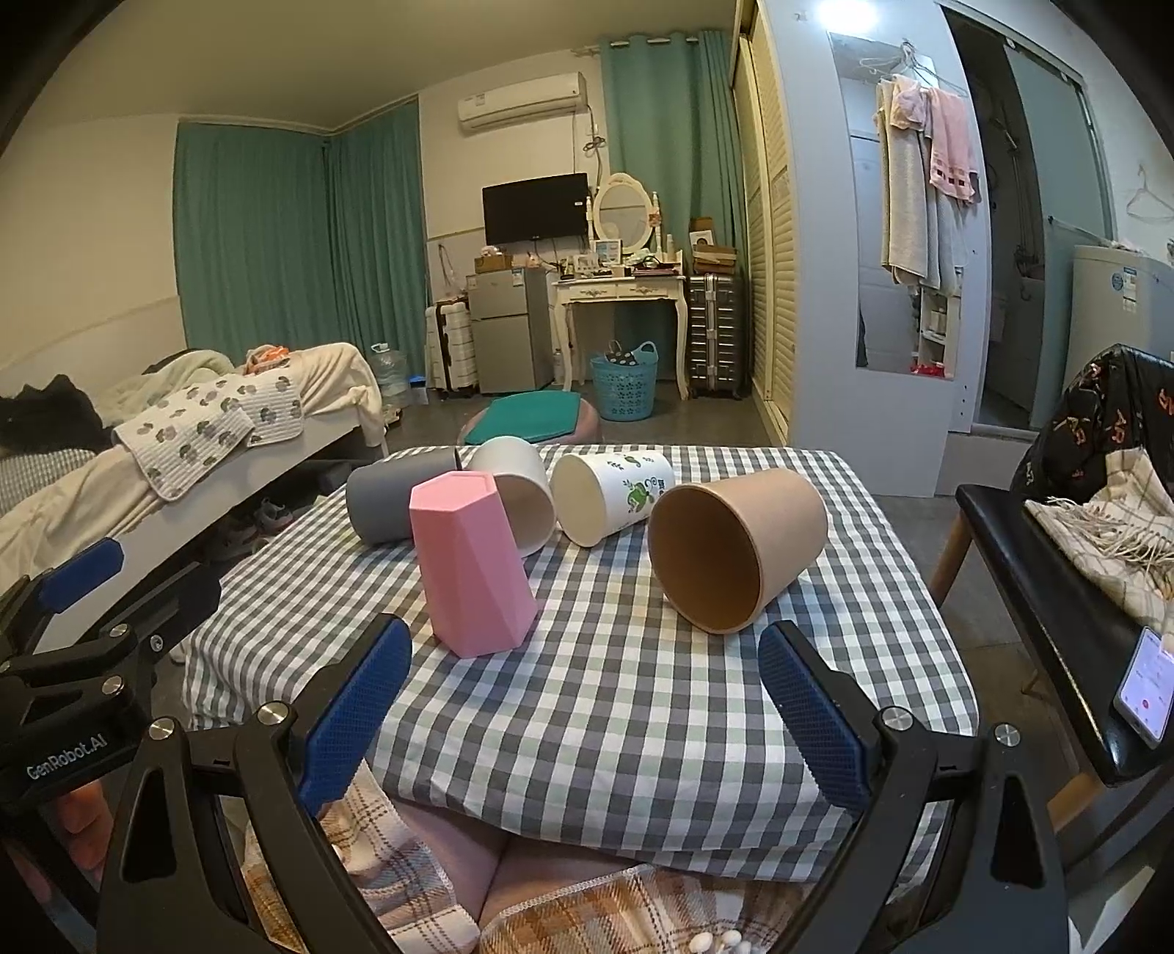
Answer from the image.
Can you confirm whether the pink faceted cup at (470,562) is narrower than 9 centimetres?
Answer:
yep
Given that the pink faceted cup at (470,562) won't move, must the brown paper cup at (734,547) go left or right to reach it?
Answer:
left
